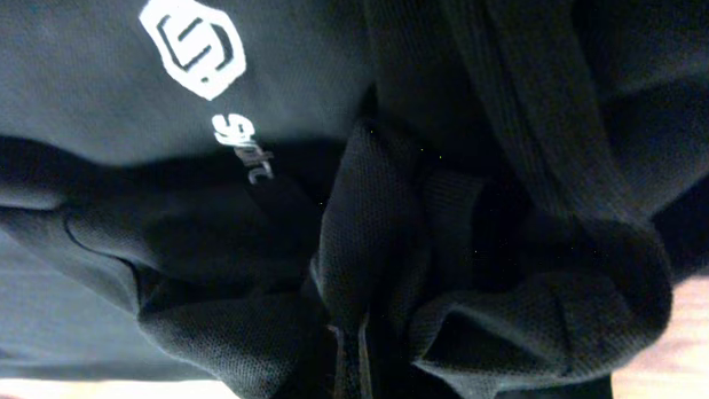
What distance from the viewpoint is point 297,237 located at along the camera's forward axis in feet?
0.484

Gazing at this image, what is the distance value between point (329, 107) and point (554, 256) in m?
0.083

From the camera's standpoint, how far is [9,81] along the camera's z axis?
0.117 m

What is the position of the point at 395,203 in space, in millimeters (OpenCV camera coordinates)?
(12, 1, 105)

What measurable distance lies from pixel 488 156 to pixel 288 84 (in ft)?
0.206

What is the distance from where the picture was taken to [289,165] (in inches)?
5.18

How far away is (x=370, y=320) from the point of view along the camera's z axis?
0.083 meters

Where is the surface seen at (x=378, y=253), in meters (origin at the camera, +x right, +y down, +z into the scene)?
(0.007, 0.015, 0.102)

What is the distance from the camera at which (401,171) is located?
4.22 inches

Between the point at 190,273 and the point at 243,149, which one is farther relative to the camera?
the point at 190,273

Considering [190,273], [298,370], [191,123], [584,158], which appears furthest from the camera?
[190,273]

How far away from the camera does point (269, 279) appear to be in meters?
0.152

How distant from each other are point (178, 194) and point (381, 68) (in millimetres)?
93

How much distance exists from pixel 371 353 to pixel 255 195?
85 mm

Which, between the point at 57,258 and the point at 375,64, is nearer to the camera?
the point at 375,64

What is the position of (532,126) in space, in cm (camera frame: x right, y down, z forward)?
(4.5, -1.9, 9.5)

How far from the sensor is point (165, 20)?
9.7cm

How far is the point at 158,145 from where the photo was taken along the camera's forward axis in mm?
131

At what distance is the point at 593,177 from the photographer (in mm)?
98

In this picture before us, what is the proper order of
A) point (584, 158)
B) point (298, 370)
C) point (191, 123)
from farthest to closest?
point (191, 123), point (584, 158), point (298, 370)

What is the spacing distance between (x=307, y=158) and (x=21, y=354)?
0.999 feet

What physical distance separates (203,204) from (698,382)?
0.283 meters

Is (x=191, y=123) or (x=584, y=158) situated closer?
(x=584, y=158)
